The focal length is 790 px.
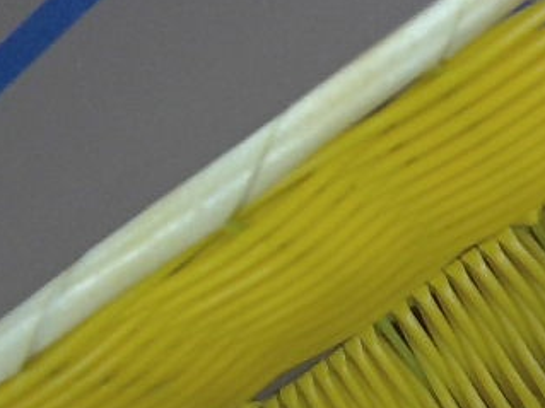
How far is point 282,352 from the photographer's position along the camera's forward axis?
186 mm

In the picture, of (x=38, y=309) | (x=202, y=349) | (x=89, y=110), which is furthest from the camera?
(x=89, y=110)

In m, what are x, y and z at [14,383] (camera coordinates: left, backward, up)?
(0.047, -0.150, -0.033)

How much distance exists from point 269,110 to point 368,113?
2.84 inches

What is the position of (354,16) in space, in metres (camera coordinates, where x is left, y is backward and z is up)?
(-0.021, -0.200, 0.048)

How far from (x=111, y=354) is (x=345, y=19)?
0.331 ft

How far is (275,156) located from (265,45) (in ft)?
0.251

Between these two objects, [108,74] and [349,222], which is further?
[108,74]

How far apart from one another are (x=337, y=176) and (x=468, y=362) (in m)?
0.070

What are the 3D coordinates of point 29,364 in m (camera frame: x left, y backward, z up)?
(0.044, -0.149, -0.029)

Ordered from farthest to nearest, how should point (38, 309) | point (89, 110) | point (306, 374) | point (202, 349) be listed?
point (89, 110) → point (306, 374) → point (202, 349) → point (38, 309)

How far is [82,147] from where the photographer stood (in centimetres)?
21.7

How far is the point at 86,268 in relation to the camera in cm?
14.3

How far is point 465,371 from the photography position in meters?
0.187

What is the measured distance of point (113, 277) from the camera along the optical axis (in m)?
0.142

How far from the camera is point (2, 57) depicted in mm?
223

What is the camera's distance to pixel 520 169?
0.547 feet

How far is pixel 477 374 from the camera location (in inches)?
7.29

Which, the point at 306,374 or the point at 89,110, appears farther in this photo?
the point at 89,110

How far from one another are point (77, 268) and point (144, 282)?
12 mm

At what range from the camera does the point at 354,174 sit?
0.145m

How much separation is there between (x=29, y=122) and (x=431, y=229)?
0.114m
